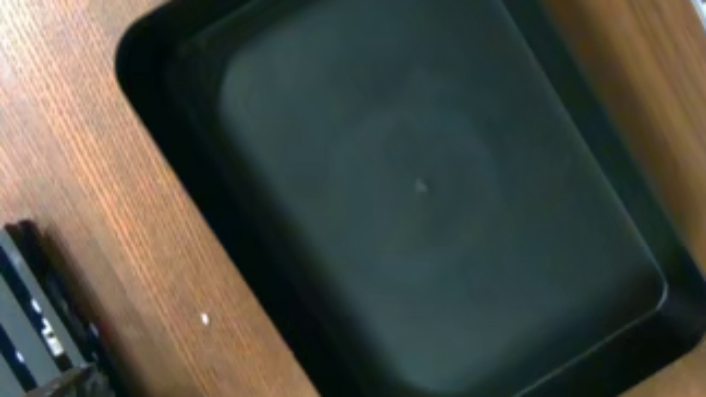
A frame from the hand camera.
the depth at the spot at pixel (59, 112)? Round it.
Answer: Roughly 38 cm.
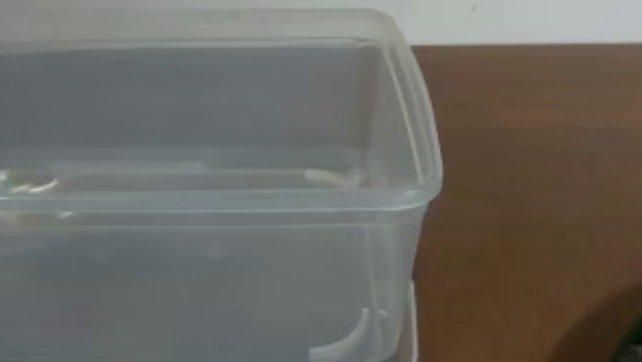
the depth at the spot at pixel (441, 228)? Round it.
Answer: Roughly 41 cm.
